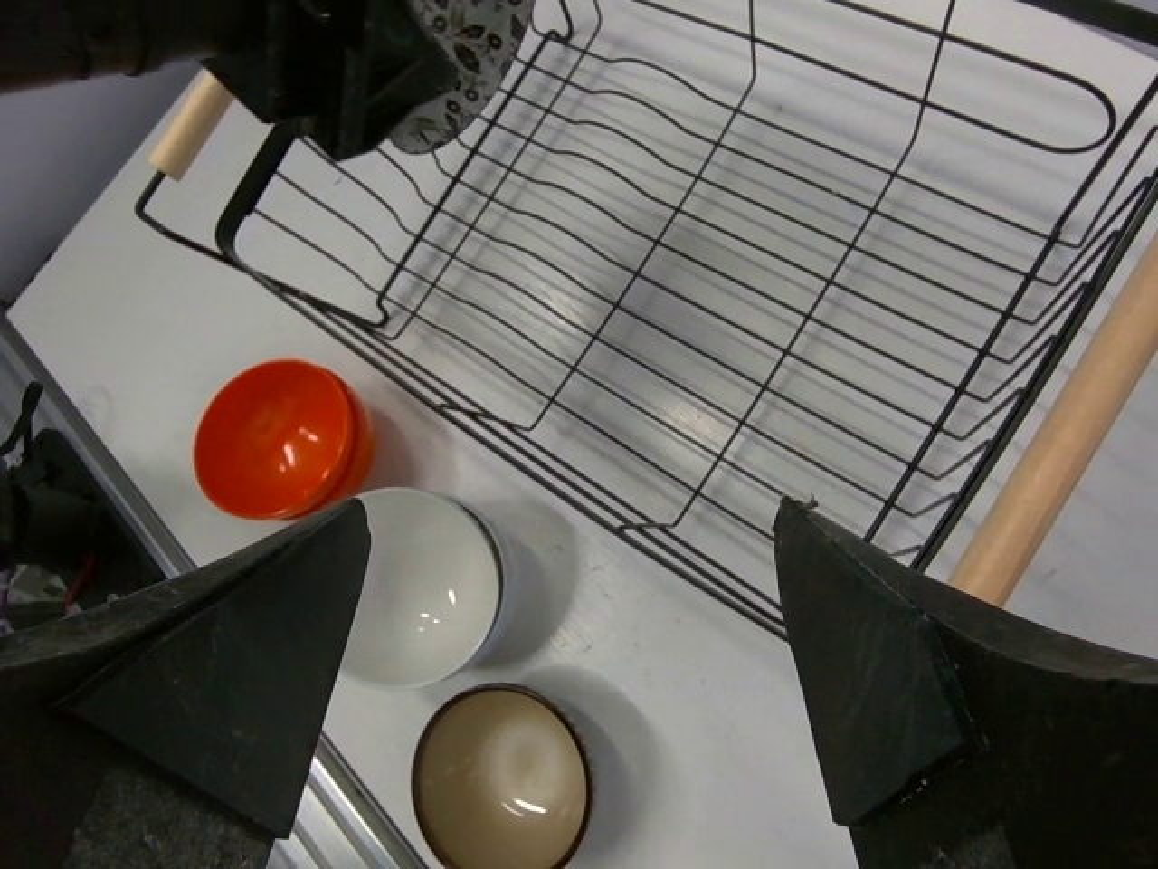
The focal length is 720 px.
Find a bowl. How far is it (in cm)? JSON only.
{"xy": [500, 779], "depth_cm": 46.0}
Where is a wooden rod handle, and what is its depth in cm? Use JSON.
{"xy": [1115, 361], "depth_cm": 23.8}
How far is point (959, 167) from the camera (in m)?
0.45
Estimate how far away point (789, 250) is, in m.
0.47
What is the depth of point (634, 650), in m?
0.46
